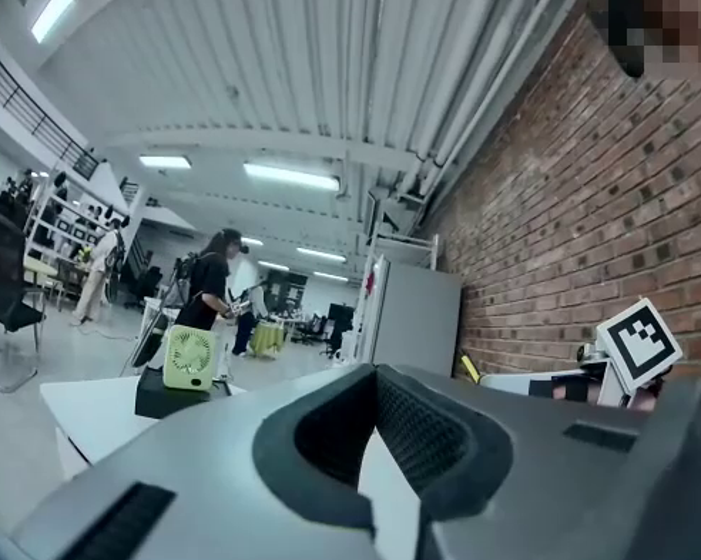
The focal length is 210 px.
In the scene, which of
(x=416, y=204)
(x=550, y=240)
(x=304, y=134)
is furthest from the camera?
(x=416, y=204)

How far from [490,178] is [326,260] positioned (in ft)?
12.050

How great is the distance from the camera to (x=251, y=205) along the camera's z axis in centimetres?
392.2

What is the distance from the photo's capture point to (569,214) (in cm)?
55.1

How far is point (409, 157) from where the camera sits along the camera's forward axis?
2014 millimetres

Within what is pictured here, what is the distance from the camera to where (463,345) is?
1224mm

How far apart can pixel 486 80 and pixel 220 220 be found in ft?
18.098

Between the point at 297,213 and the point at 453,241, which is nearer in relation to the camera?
the point at 453,241

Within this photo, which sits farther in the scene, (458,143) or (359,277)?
(359,277)

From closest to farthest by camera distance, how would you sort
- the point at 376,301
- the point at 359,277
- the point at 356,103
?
the point at 376,301 → the point at 356,103 → the point at 359,277

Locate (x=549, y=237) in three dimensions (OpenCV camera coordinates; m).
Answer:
(0.804, -0.160, 0.656)

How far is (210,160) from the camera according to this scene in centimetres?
278.2

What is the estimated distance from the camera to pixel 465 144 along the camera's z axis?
1.607 metres

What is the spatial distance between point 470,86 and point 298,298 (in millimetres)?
4589

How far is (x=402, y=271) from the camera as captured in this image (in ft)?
4.209

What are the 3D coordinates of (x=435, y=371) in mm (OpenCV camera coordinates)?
(488, 547, 1172)

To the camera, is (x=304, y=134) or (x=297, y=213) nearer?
(x=304, y=134)

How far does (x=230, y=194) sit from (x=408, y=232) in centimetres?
341.5

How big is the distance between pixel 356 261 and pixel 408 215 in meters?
1.962

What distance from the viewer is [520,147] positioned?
0.841 m

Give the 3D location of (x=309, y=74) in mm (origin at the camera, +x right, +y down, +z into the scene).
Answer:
(-392, -1732, 1374)

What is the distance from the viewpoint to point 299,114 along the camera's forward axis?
1828 mm

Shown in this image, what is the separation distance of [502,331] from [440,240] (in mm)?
1304
